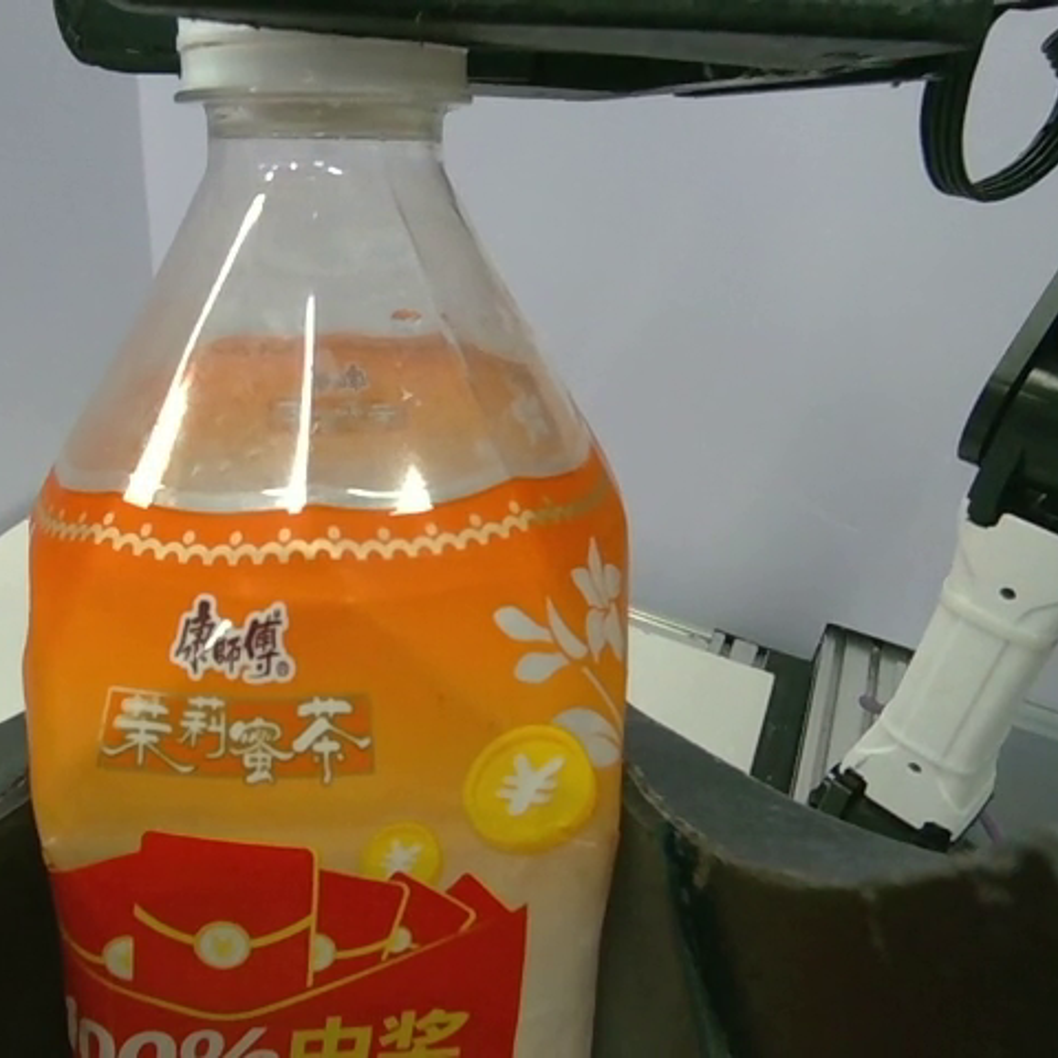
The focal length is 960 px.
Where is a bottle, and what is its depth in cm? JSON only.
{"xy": [327, 666], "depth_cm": 7.5}
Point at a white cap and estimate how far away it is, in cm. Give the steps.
Location: (241, 60)
Opposite edges: (181, 58), (463, 65)
Size in the image = sqrt((463 - 181)^2 + (65 - 58)^2) = 282 px
Real size: about 2.7 cm
Distance = focal length * real size / size in the image = 960 * 2.7 / 282 = 9.2 cm
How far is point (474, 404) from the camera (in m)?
0.09
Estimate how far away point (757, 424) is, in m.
0.80
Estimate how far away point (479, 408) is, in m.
0.09
